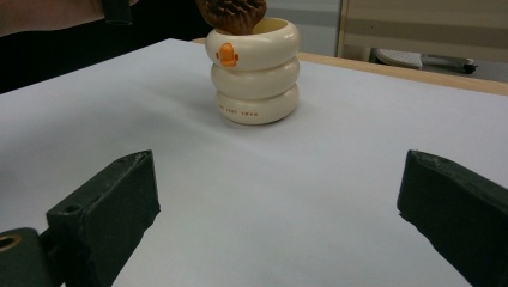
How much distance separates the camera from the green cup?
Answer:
I don't see any green cup in this image.
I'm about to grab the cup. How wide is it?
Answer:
9.7 cm
